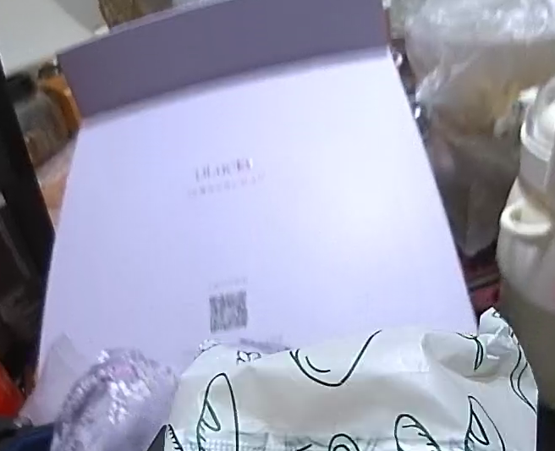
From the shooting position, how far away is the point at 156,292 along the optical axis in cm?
26.0

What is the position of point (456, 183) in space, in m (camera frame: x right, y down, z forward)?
(0.122, -0.031, 0.344)

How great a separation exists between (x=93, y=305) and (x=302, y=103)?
169 mm

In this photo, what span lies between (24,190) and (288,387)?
29.9 cm

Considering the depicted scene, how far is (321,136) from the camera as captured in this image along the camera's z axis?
29.5 cm

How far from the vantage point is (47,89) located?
48.2cm

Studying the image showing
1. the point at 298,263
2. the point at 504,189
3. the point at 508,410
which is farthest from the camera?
the point at 504,189

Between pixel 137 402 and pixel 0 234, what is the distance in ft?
0.736

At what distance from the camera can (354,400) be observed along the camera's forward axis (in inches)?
3.34

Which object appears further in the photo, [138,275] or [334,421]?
[138,275]

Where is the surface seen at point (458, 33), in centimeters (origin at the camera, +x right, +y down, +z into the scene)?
(10.3, -11.6, 28.0)

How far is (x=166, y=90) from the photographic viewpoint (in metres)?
0.351

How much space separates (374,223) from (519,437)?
182 mm

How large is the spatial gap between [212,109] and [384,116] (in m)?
0.109

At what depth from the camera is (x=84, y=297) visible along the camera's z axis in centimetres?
27.0

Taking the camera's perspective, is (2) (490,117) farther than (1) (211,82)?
No

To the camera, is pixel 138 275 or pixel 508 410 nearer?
pixel 508 410

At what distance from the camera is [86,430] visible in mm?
158

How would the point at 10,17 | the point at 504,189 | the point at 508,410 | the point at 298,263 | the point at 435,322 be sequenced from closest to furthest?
the point at 508,410, the point at 435,322, the point at 298,263, the point at 504,189, the point at 10,17

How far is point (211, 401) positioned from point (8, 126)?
0.953ft

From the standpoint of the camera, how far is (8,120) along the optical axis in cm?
30.8

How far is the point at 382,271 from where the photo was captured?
0.240 metres

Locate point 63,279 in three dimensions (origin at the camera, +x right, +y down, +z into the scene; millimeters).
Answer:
(-123, 28, 280)
